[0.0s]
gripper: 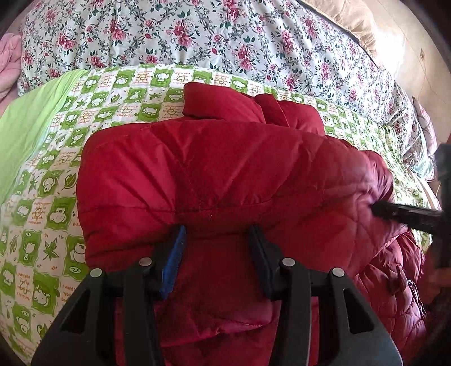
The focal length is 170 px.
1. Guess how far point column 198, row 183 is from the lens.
The depth is 4.3 inches.
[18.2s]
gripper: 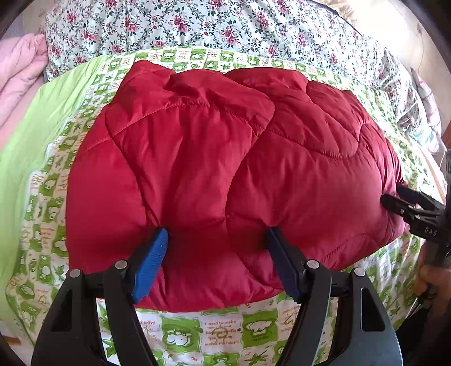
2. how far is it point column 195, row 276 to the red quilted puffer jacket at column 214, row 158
3.2 inches or so.
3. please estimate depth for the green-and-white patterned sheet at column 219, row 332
Approximately 5.0 inches.
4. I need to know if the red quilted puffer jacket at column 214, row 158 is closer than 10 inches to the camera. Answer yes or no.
yes
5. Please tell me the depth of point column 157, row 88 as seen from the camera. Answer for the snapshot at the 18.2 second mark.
Point column 157, row 88 sits about 6.7 inches away.
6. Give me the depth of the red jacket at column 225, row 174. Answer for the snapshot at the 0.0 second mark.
Depth: 4.3 inches.
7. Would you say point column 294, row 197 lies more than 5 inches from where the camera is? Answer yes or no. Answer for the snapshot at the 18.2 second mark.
no
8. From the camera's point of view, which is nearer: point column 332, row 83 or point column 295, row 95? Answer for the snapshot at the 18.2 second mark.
The closer one is point column 295, row 95.
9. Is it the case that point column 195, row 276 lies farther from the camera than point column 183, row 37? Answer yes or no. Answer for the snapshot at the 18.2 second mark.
no
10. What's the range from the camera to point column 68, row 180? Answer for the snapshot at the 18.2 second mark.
Looks like 4.4 inches.
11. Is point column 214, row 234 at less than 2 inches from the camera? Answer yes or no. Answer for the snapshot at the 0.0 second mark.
no
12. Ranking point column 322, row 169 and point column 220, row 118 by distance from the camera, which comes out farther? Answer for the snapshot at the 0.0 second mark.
Point column 220, row 118 is further.
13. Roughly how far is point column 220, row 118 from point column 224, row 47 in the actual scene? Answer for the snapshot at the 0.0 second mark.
roughly 8.4 inches
